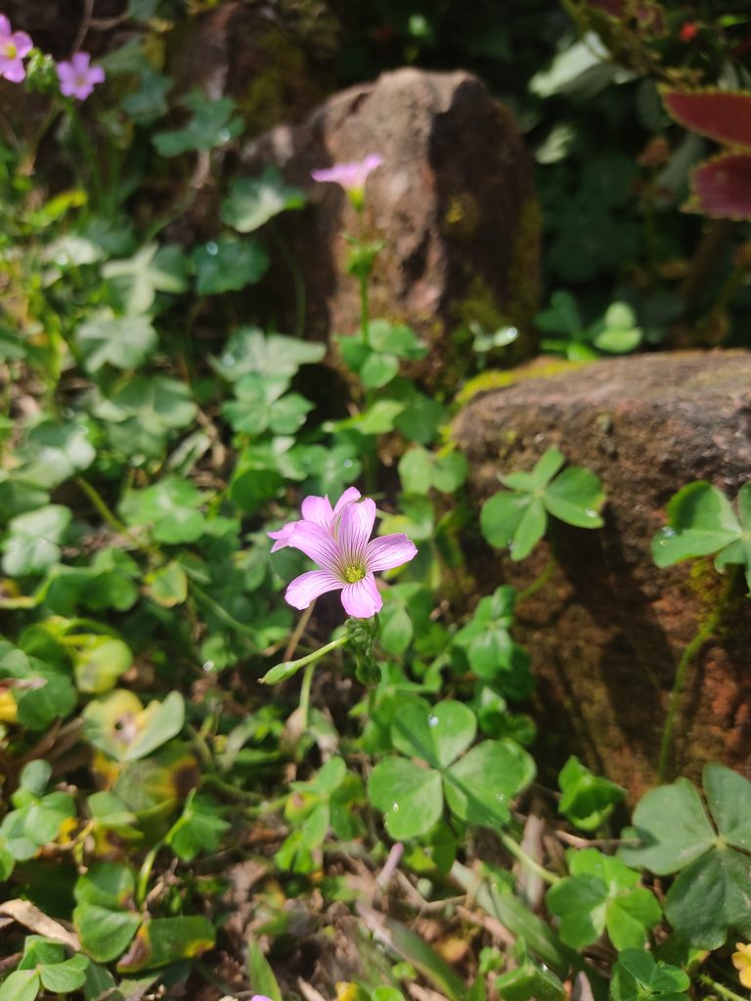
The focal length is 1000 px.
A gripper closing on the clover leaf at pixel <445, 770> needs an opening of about 45 millimetres.
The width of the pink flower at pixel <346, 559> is 28 millimetres.
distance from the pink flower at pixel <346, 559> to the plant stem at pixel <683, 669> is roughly 103 millimetres
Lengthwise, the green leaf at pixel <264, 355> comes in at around 44 millimetres.
